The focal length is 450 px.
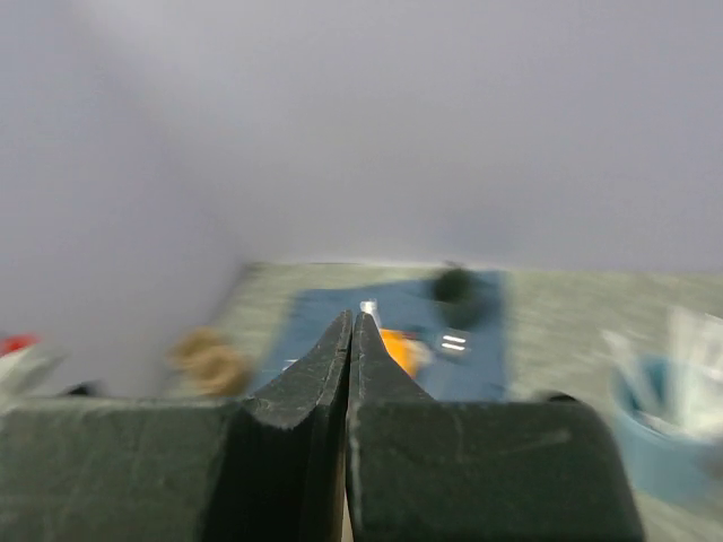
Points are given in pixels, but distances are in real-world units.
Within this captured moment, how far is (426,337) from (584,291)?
0.297 meters

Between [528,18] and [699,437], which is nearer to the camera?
[699,437]

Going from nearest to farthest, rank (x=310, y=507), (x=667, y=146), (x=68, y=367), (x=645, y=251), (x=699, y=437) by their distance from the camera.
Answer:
(x=310, y=507) < (x=699, y=437) < (x=667, y=146) < (x=645, y=251) < (x=68, y=367)

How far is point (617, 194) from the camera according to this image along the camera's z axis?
720 millimetres

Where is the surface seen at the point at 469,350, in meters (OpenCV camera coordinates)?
(0.175, 0.145, 0.785)

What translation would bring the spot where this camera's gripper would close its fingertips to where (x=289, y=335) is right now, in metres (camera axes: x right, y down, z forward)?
(-0.169, 0.127, 0.813)

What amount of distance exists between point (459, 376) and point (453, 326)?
10.5 cm

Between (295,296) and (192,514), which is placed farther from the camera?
(295,296)

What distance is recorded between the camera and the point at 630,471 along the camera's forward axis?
1.785 feet

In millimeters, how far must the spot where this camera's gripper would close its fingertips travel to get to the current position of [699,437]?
473

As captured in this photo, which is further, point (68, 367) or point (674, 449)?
point (68, 367)

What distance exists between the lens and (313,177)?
36.94 inches

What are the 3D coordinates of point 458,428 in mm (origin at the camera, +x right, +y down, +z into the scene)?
(6, 12, 32)

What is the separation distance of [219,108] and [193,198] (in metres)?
0.295

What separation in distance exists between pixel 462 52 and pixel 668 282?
519 millimetres

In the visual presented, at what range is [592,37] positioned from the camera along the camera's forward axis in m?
0.579

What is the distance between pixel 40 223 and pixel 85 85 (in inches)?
11.58

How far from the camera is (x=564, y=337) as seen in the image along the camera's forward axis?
2.448 feet

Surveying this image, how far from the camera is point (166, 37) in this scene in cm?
82.3

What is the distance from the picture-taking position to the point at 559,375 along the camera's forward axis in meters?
0.699

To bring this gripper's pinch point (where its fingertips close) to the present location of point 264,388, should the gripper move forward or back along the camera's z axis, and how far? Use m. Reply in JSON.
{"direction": "back", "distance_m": 0.064}

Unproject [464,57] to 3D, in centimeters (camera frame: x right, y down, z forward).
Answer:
(14.1, -31.5, 65.6)

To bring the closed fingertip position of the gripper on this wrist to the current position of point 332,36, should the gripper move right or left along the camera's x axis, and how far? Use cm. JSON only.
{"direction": "left", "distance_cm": 5.5}

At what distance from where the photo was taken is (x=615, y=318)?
739mm

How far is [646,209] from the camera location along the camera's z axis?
2.359ft

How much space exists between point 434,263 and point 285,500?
945mm

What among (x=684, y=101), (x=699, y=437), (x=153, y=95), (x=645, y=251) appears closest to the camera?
(x=699, y=437)
